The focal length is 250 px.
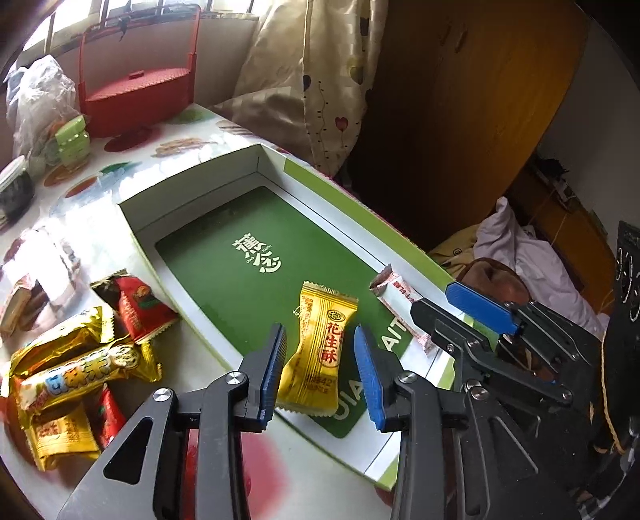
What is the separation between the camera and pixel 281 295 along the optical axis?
0.164 meters

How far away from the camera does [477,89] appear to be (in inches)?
19.13

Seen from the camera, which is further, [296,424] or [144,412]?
[296,424]

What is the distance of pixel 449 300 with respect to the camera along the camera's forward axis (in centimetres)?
16.0

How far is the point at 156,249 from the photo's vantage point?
0.157m

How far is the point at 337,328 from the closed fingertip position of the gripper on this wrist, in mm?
14

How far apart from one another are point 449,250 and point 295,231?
0.757 meters

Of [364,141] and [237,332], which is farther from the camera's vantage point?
[364,141]

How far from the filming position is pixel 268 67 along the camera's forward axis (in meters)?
0.503

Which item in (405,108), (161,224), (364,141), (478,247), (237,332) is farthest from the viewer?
(364,141)

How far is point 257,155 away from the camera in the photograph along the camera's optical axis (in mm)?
219

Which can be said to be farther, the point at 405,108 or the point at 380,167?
the point at 380,167

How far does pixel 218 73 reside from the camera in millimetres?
469

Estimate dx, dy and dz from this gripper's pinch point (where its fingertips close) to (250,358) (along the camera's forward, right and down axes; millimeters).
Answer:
(-39, -27, 1)

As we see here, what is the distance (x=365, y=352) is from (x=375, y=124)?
87.7 centimetres

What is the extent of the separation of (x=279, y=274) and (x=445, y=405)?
135 mm

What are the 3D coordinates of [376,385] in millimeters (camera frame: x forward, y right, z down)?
(78, 20, 41)

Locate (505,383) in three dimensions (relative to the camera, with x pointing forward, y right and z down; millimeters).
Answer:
(76, 82, 50)

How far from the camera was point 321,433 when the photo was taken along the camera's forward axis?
118 millimetres

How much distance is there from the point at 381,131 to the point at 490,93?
426mm

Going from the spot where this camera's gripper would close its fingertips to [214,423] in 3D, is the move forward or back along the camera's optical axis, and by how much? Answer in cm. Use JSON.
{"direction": "back", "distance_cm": 7.5}

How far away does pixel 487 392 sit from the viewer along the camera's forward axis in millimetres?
65

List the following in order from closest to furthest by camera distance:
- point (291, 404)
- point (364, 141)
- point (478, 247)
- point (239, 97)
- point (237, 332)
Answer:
point (291, 404) < point (237, 332) < point (239, 97) < point (478, 247) < point (364, 141)

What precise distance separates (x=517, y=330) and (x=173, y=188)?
26.8 centimetres

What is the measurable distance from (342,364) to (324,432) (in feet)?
0.147

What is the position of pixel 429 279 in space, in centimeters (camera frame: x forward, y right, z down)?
(17.9, 8.8, 0.8)

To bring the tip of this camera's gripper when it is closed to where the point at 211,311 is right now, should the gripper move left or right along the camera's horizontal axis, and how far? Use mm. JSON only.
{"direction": "left", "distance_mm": 68}
